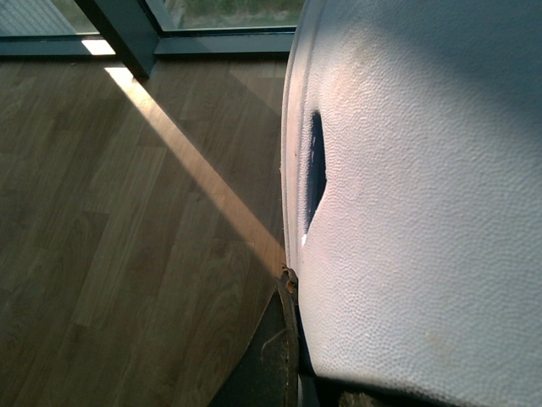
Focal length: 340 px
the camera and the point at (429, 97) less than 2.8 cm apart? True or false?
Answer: false
